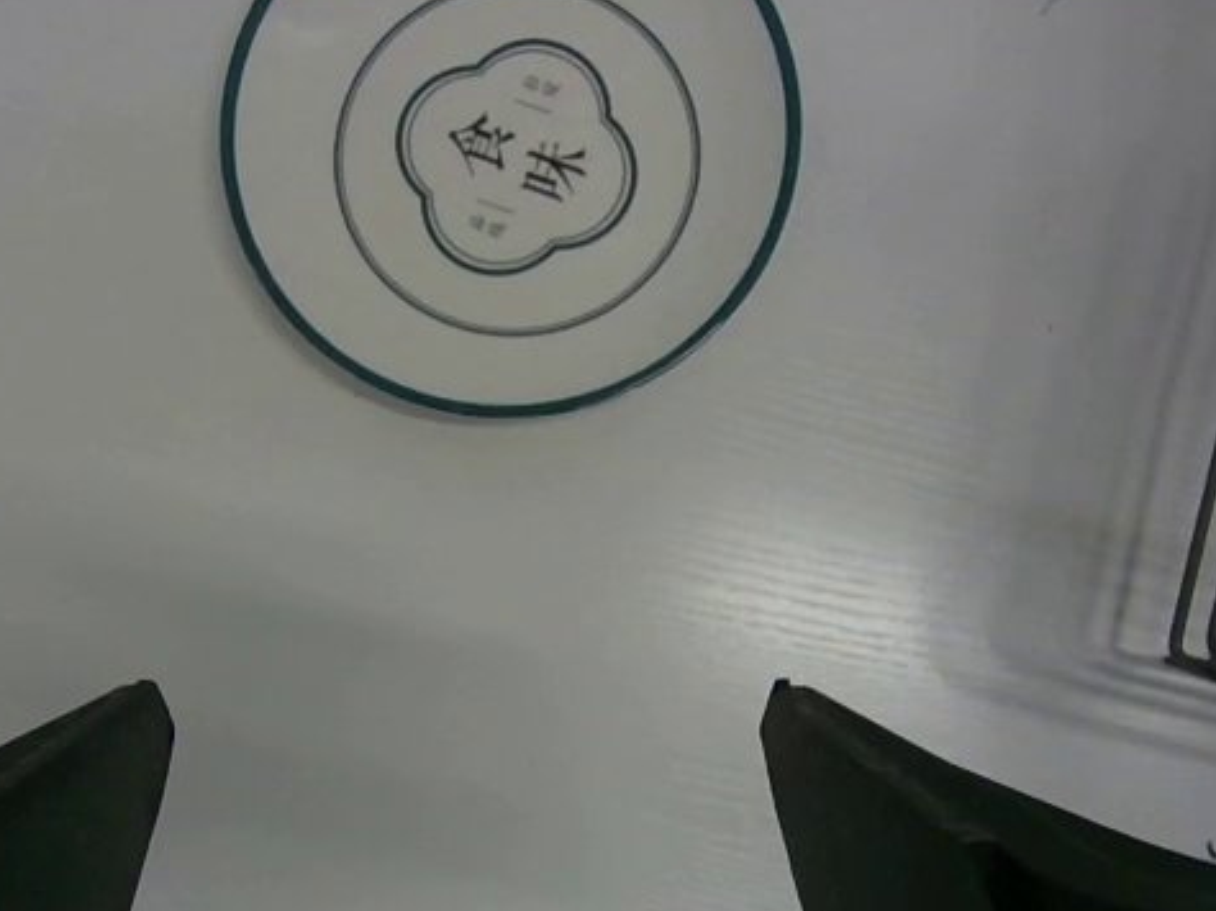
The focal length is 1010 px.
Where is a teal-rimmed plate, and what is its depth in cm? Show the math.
Location: (511, 186)
Edge pixels: (227, 191), (791, 191)
Size in pixels = 791 − 227 = 564 px
True size ≈ 17.8 cm
Distance = focal length × true size / size in pixels = 1010 × 17.8 / 564 = 31.9 cm
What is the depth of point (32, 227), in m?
0.330
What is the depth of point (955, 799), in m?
0.096
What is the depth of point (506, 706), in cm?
32.0
